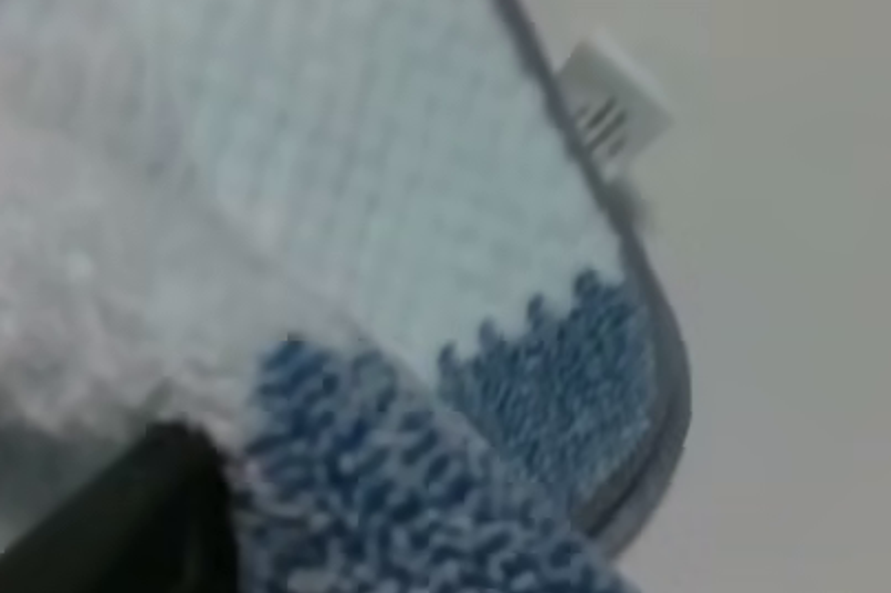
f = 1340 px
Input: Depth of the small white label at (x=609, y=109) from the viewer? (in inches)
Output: Approximately 8.7 in.
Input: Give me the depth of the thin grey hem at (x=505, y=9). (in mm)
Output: Close to 217 mm.
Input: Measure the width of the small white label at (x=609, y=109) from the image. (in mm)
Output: Roughly 20 mm.
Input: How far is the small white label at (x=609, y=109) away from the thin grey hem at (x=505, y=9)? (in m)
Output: Around 0.023 m, point to point.
